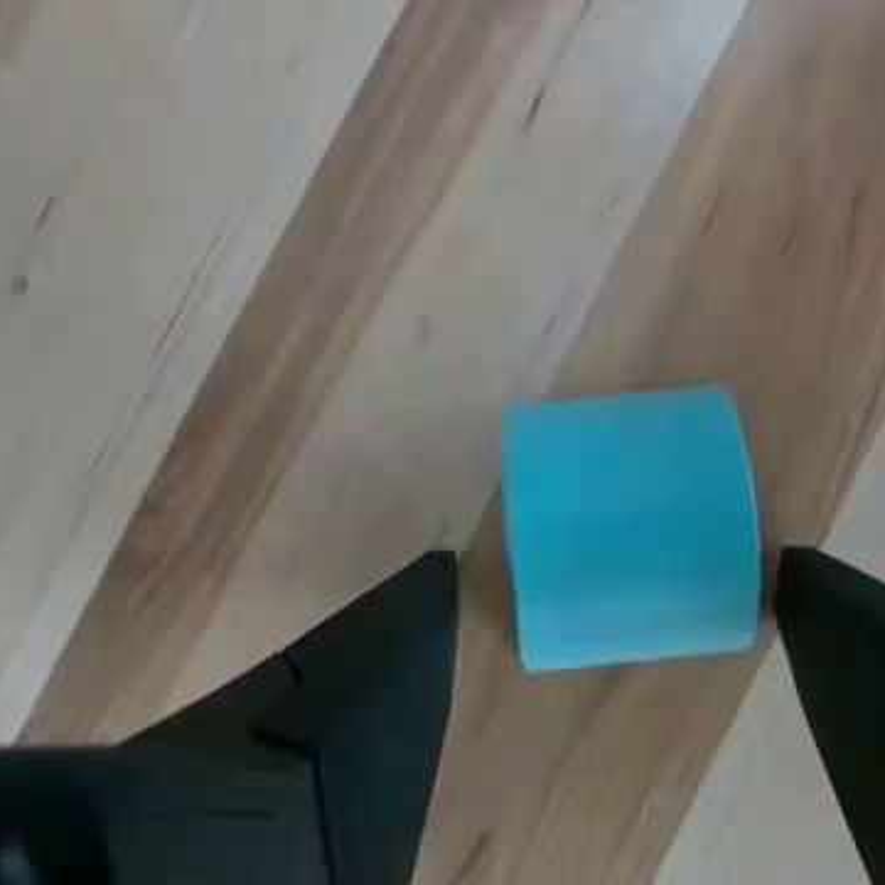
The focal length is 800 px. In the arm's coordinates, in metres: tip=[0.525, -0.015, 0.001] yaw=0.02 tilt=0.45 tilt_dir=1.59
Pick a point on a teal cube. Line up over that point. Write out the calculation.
Teal cube: pixel (633, 527)
Going straight down, the gripper lands at: (633, 581)
Gap right in the image ≈ -0.001 m
Gap up in the image ≈ 0.007 m
Image right, in the arm's axes = (cos(yaw), sin(yaw)) = (cos(0.02), sin(0.02)) = (1.000, 0.020)
Image up, in the arm's axes = (-sin(yaw), cos(yaw)) = (-0.020, 1.000)
Move = gap right · image right + gap up · image up = -0.001 · (1.000, 0.020) + 0.007 · (-0.020, 1.000) = (-0.001, 0.007) m
Target = tip + move = (0.525, -0.015) + (-0.001, 0.007) = (0.524, -0.008) m
Length of the move = √((-0.001)² + 0.007²) = 0.007 m
Lined up before the move (within 0.02 m)? 0.007 < 0.02, so yes
